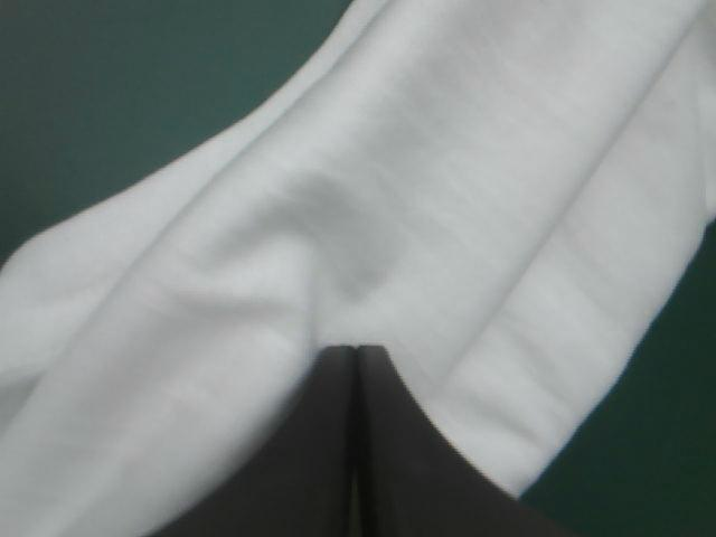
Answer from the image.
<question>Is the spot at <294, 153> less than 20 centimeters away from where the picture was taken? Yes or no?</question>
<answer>Yes</answer>
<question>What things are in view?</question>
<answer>A folded white cloth, a dark green surface and the dark tip of the gripper are in view.</answer>
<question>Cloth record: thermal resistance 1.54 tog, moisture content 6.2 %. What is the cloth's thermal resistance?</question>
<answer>The cloth's thermal resistance is 1.54 tog.</answer>
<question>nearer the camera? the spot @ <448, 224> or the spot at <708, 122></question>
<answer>The spot @ <448, 224></answer>
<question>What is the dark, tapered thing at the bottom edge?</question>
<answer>The gripper's fingers</answer>
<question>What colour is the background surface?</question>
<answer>The background surface is dark green.</answer>
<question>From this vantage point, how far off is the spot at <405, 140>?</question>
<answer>12.2 centimeters</answer>
